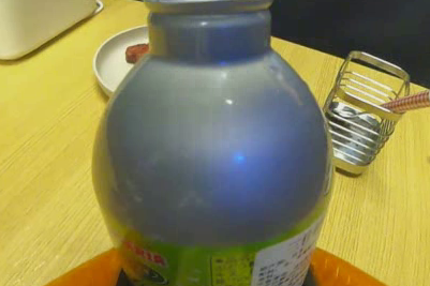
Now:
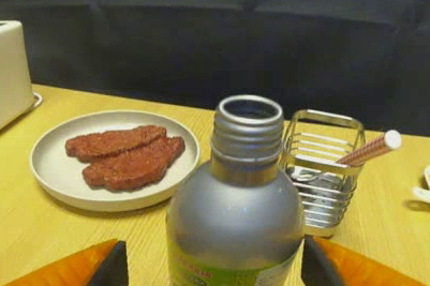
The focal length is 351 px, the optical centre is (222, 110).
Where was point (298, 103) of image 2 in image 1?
[353, 43]
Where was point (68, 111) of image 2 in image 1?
[130, 20]
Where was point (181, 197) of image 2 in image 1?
moved
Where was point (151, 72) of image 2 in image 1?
out of view
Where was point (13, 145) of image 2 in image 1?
[74, 48]
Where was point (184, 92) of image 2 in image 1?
hidden
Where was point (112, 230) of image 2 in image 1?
hidden
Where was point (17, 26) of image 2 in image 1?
out of view
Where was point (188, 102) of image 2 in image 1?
hidden
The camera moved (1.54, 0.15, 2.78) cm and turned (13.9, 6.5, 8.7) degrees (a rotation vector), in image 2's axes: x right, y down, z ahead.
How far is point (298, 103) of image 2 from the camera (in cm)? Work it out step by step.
Same point in image 1: (353, 43)
Lens distortion: too large to triangulate
Estimated depth ≈ 66.8 cm
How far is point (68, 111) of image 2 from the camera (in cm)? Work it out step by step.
Same point in image 1: (130, 20)
Lens distortion: too large to triangulate
Estimated depth ≈ 53.8 cm
